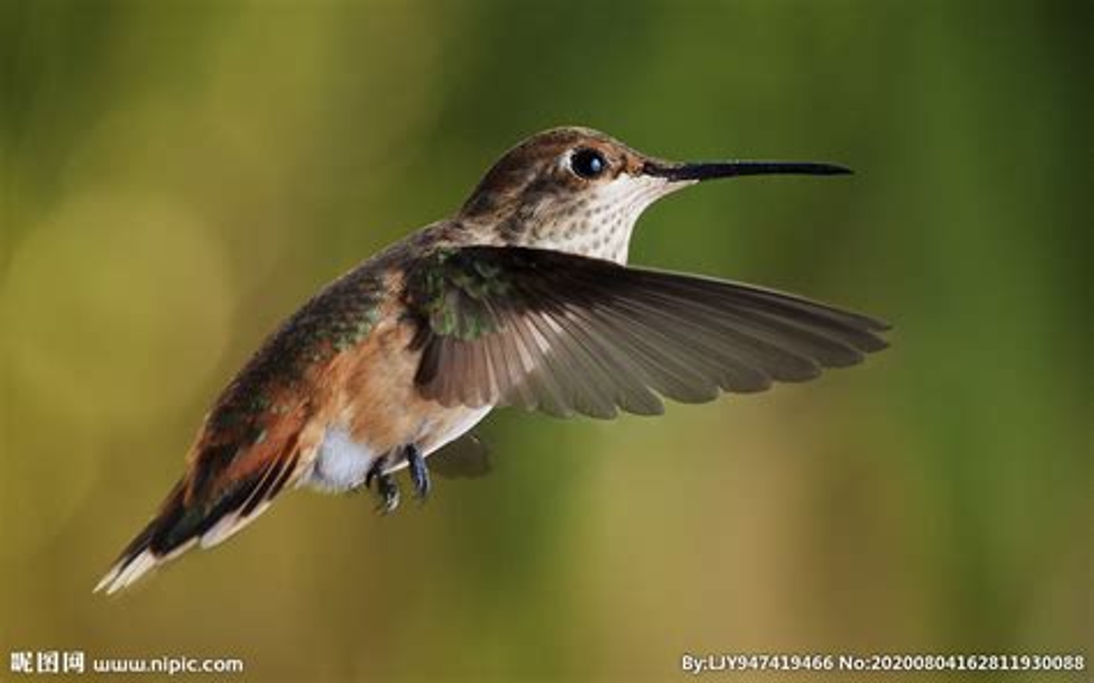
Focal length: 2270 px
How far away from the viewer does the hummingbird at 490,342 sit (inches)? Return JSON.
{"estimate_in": 8.2}

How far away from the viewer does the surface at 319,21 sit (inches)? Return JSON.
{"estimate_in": 11.9}

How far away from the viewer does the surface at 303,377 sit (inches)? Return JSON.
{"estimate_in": 8.8}

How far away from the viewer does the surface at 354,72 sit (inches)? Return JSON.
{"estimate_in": 11.9}

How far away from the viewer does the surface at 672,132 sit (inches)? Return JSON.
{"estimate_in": 11.7}

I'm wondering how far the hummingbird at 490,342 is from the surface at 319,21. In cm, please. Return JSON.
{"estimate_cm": 10.7}

